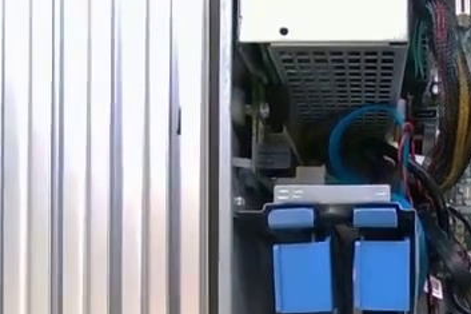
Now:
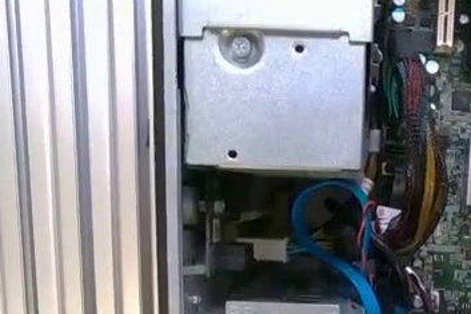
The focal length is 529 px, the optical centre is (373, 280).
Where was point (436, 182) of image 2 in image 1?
[470, 108]
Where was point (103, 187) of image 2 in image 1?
[135, 170]
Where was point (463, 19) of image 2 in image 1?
out of view
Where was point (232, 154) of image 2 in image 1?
[284, 31]
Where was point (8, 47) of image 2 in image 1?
[53, 44]
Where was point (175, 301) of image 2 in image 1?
[225, 175]
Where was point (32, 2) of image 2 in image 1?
[78, 4]
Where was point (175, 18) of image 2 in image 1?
out of view
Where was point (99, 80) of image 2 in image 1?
[136, 71]
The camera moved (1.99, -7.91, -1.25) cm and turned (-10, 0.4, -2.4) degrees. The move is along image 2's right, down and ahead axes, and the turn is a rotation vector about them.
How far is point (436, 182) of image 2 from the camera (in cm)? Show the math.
In image 1: (470, 108)
Lens distortion: small
Corrected for the turn = (470, 108) rotated by (10, -0.4, 2.4) degrees = (483, 4)
Disparity in y = 4 − 182 = -178 px
Pixels from centre = 4 − 280 = -276 px
Depth = (focal length × move down − pixels from centre × move ahead) ÷ disparity = (529 × (-7.91) − (-276) × (-1.25)) ÷ (-178) = (-4184.39 − 345) ÷ (-178) = -4529.39 ÷ (-178) = 25.4 cm
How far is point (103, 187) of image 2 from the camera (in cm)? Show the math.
In image 1: (135, 170)
Lens distortion: small
Corrected for the turn = (135, 170) rotated by (10, -0.4, 2.4) degrees = (124, 58)
Disparity in y = 58 − 187 = -129 px
Pixels from centre = 58 − 280 = -222 px
Depth = (focal length × move down − pixels from centre × move ahead) ÷ disparity = (529 × (-7.91) − (-222) × (-1.25)) ÷ (-129) = (-4184.39 − 277.5) ÷ (-129) = -4461.89 ÷ (-129) = 34.6 cm
